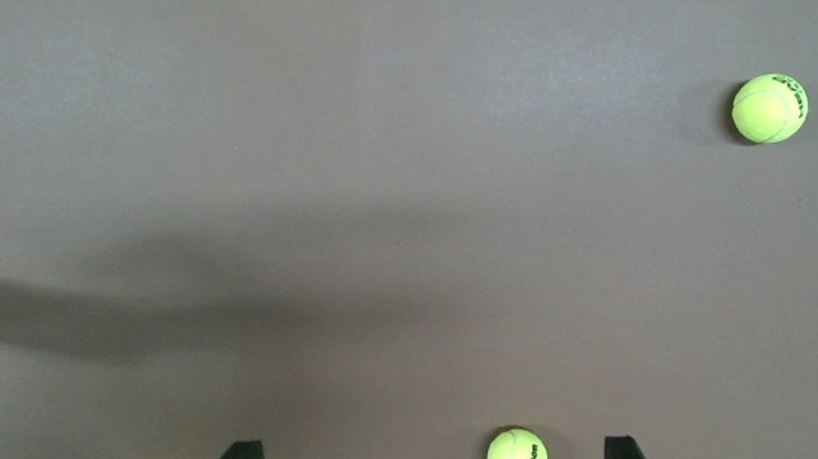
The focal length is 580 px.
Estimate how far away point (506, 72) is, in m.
0.594
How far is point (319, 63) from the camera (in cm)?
59.5
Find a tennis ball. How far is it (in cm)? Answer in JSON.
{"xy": [769, 112], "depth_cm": 54.7}
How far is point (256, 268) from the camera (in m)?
0.639
